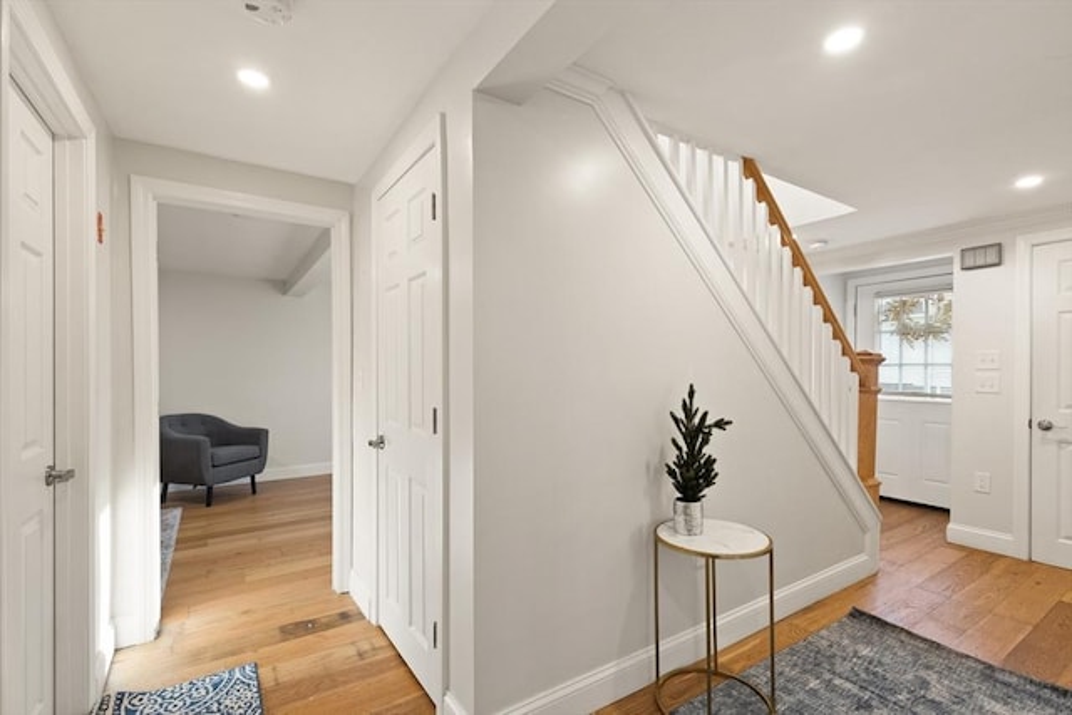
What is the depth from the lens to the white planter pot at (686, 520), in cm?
180.4
